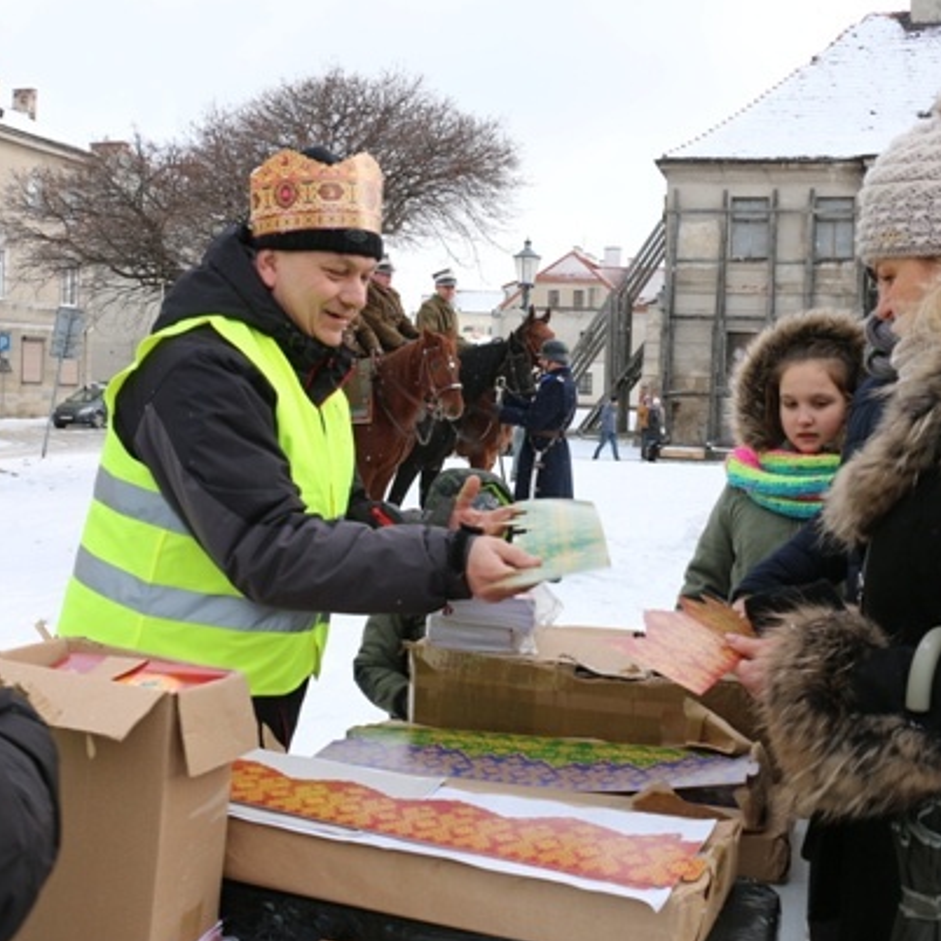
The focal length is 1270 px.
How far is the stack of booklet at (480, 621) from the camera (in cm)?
258.8
